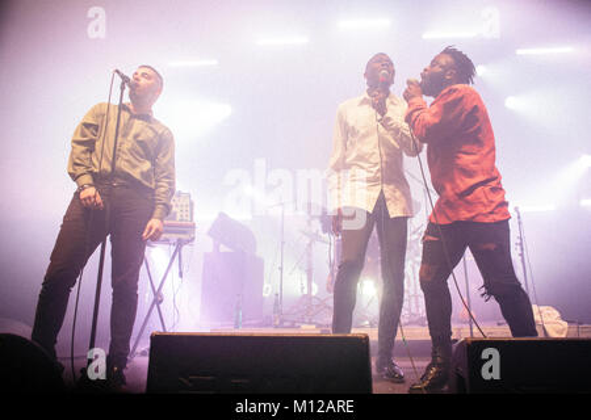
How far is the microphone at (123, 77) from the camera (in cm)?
185.6
